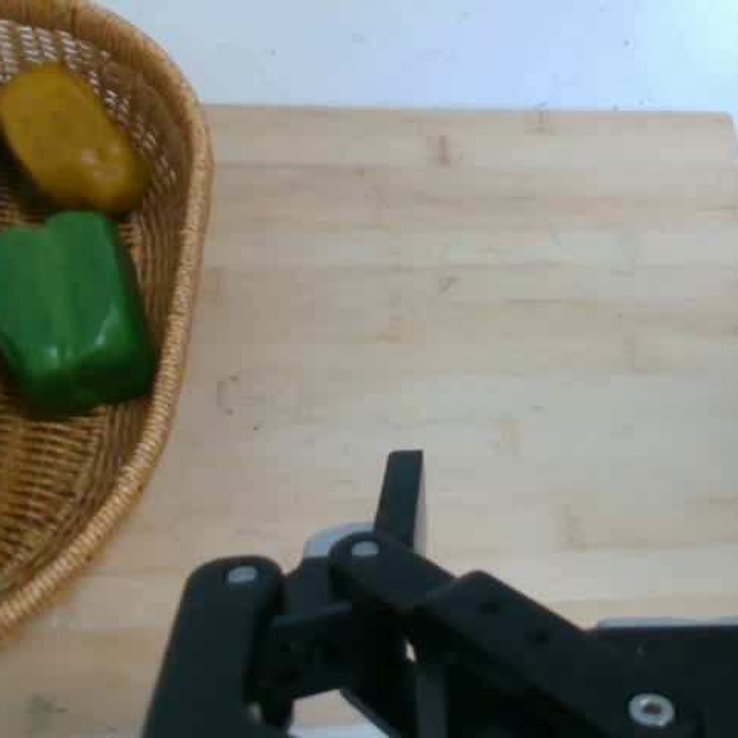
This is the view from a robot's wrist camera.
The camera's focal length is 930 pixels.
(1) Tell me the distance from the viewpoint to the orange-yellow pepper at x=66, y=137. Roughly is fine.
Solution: 47 centimetres.
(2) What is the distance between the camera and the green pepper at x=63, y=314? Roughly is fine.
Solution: 41 centimetres.
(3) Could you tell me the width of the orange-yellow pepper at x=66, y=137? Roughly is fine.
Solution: 5 centimetres.
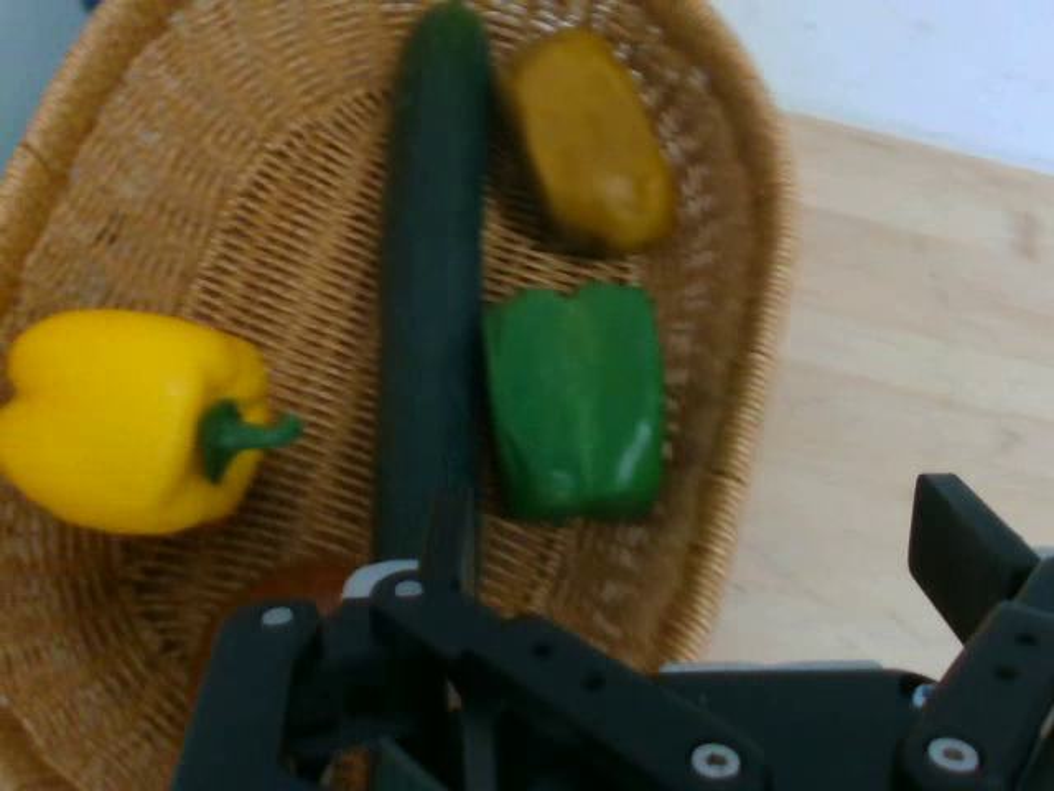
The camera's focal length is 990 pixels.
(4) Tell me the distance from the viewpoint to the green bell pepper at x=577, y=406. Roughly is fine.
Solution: 33 centimetres.
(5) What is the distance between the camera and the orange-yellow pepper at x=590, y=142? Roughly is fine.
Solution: 38 centimetres.
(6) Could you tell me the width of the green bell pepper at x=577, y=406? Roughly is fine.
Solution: 6 centimetres.
